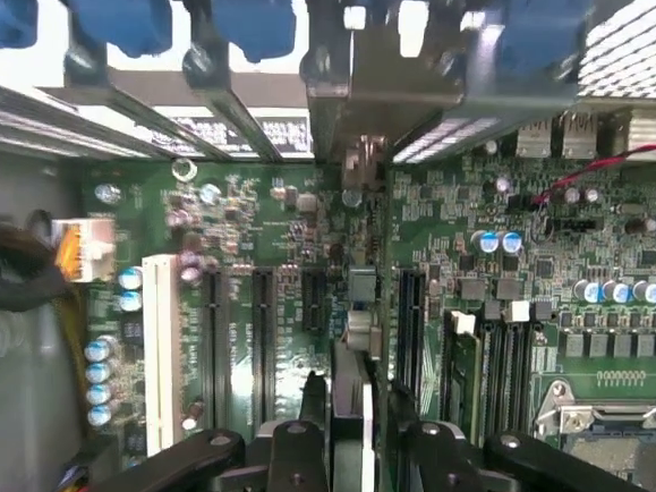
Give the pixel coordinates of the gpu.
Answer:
(354, 398)

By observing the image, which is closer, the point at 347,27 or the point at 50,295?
the point at 347,27

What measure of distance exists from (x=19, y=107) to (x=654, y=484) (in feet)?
0.888

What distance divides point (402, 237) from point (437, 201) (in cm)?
2.1

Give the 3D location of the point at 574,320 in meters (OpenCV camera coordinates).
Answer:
(0.107, 0.032, 0.190)

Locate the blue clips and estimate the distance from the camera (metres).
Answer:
(243, 16), 0.063 metres

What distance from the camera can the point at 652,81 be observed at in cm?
12.9

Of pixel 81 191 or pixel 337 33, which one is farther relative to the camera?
pixel 81 191

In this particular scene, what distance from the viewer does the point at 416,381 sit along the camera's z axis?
0.612 feet

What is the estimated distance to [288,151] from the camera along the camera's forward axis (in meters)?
0.161

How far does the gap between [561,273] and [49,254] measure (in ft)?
0.658

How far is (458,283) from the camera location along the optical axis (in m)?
0.188

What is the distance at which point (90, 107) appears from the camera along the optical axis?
93 mm

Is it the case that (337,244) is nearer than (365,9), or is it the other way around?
(365,9)

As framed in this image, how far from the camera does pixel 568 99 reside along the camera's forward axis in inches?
2.99

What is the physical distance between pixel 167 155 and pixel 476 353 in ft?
0.450

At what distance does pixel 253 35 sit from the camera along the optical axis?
66mm

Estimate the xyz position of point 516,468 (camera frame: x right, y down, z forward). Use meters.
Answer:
(0.039, 0.046, 0.091)

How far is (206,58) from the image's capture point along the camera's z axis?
0.244 ft
